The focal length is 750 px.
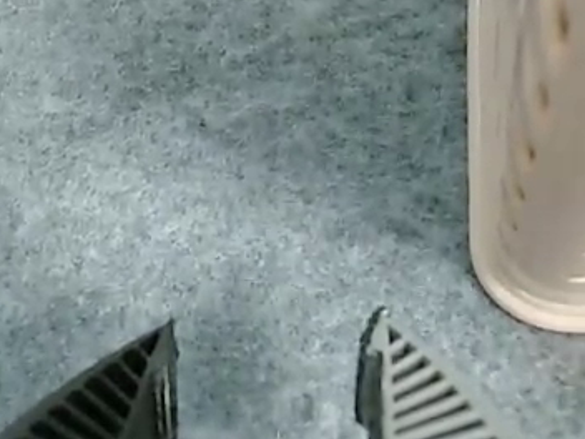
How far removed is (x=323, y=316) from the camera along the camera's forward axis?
0.166 meters

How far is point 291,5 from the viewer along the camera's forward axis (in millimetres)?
196

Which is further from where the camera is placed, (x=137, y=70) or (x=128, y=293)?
(x=137, y=70)

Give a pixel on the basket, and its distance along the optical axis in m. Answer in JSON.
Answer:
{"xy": [584, 165], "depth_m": 0.097}

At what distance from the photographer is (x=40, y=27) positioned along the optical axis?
20.9cm

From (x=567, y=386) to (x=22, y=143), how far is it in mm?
143

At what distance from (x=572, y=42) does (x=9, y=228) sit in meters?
0.150

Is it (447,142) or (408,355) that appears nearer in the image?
(408,355)

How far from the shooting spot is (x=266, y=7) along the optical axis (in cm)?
19.7

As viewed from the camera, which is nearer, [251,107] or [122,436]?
[122,436]

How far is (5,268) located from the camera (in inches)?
7.25

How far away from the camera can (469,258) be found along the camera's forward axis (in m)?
0.166

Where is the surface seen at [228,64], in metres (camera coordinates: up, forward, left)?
(0.040, 0.193, 0.016)

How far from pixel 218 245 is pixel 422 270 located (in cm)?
4.7

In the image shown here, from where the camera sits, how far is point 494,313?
16.1 cm

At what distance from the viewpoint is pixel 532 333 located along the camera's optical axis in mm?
158

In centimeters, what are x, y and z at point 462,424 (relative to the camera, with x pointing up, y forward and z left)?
(-2.7, 10.2, -2.2)

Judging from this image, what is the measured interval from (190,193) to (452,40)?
0.072m
